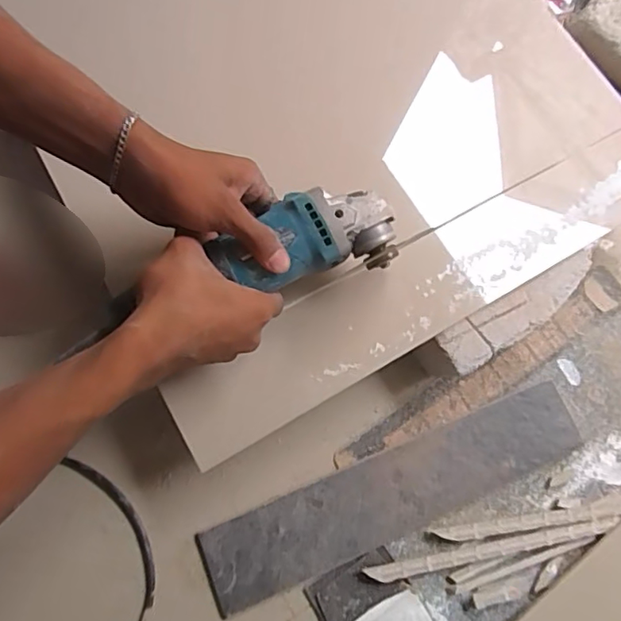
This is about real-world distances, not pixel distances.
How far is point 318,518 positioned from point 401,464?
0.322 feet

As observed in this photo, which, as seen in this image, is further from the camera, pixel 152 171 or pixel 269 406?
pixel 269 406

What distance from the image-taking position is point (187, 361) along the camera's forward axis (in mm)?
401

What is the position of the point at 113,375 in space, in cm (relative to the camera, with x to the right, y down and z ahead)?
(-12.9, 4.2, 36.3)

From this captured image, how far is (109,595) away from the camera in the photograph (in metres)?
0.51

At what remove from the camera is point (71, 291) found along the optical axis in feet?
2.17

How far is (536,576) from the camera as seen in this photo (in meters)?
0.56

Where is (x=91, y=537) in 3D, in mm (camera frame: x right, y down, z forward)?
(-203, 208, 520)

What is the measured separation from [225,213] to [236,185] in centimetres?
3.5

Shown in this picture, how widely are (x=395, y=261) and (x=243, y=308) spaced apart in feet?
0.63

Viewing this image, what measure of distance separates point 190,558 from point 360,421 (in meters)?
0.21

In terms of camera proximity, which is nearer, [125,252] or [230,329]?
[230,329]

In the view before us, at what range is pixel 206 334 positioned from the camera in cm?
39.7

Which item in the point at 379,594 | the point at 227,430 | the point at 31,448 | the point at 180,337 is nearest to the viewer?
the point at 31,448

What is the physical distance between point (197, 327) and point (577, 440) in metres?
0.43

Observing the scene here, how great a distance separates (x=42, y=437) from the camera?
34.0 cm

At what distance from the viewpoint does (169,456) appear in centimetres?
54.7

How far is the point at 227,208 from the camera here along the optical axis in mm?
417

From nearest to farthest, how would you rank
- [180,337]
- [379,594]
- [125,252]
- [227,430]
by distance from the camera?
1. [180,337]
2. [227,430]
3. [379,594]
4. [125,252]

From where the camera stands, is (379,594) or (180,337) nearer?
(180,337)

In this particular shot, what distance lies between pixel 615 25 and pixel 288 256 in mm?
661

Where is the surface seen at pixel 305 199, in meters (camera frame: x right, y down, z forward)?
(-0.005, -0.091, 0.454)

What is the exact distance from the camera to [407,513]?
559mm
